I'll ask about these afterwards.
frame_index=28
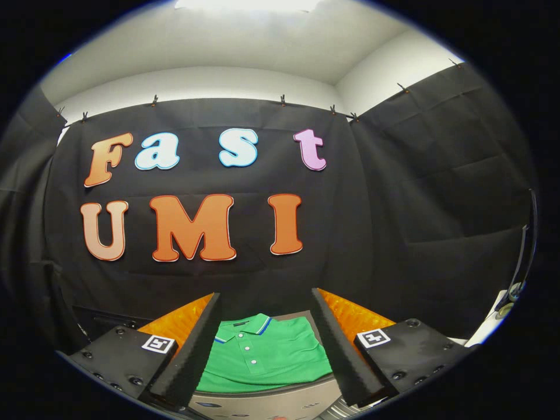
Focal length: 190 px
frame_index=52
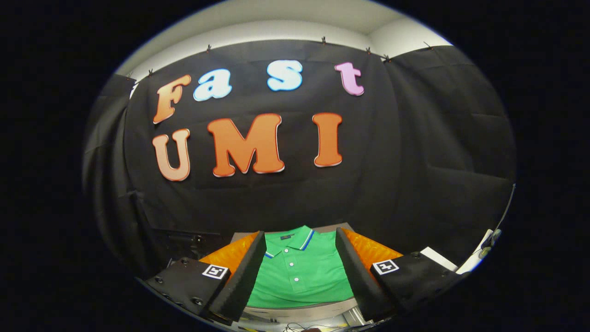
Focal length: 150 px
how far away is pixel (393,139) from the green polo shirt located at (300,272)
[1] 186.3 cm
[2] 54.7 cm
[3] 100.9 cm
3
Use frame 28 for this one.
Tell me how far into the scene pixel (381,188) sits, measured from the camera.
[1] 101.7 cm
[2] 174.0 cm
1
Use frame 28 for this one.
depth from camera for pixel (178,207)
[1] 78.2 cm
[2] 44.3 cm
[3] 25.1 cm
1
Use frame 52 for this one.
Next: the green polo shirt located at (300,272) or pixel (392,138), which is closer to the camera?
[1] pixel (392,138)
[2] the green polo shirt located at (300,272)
2
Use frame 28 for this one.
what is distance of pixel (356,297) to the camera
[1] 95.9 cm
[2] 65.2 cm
1
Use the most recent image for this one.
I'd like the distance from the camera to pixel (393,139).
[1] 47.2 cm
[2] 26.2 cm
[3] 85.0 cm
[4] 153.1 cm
3
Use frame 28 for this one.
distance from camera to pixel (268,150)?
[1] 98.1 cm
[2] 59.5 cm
1
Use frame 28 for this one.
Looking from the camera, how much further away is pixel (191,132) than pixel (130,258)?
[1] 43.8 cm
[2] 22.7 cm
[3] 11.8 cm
2
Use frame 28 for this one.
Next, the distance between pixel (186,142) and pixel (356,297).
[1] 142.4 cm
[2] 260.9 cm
1
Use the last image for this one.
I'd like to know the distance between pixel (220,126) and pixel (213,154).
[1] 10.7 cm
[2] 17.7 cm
2
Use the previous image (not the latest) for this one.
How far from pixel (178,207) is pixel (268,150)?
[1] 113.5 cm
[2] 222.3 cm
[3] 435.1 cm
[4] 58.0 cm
4
